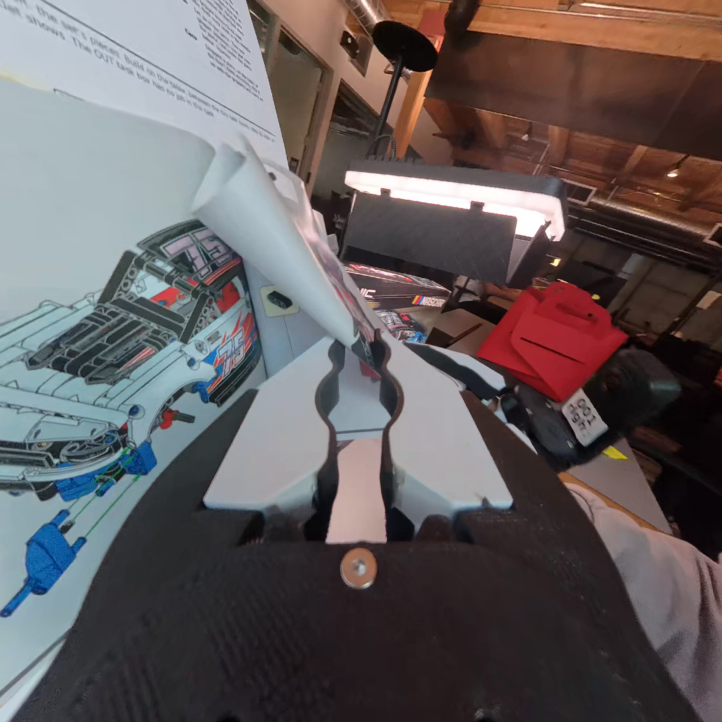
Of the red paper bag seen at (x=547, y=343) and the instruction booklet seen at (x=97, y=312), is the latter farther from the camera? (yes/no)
no
